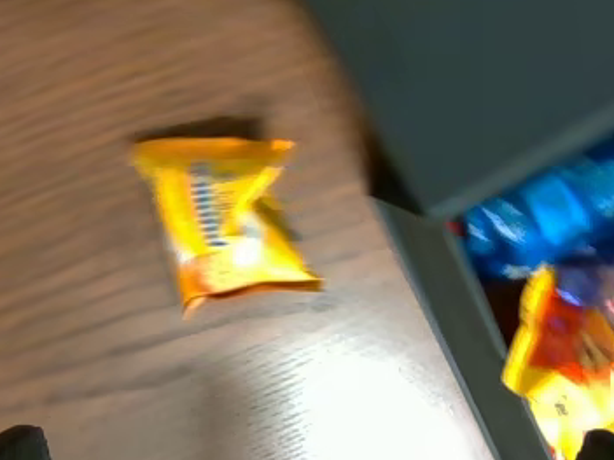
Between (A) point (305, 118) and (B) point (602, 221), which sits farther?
(A) point (305, 118)

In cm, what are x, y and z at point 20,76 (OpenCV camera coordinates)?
(-11.8, -6.3, 23.5)

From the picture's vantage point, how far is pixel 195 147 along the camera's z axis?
0.238m

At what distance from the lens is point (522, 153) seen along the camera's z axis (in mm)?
192

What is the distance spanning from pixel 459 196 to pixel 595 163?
2.64 inches

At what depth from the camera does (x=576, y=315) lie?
0.224 meters

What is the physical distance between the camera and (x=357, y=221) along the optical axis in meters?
0.271

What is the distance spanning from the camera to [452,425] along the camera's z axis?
301 mm

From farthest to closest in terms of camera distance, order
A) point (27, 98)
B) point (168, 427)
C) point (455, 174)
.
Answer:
point (168, 427)
point (27, 98)
point (455, 174)

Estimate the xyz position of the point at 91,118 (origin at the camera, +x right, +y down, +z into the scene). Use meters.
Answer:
(-0.091, -0.047, 0.243)

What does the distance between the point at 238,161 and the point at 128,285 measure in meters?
0.080

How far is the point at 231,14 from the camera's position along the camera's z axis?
245 millimetres

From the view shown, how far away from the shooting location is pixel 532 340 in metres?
0.212

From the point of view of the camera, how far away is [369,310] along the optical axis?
28.0cm

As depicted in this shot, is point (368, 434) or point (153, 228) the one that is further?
point (368, 434)

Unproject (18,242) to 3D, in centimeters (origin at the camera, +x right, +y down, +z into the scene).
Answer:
(-12.6, 0.5, 24.7)

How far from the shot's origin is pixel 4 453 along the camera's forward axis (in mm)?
81

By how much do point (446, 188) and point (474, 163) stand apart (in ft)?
0.042

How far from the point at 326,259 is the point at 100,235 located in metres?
0.103

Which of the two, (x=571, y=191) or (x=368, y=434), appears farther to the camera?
(x=368, y=434)

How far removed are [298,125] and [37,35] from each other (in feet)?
0.371

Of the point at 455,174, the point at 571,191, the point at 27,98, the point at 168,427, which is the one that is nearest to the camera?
the point at 455,174

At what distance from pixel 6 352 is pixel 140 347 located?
60 millimetres
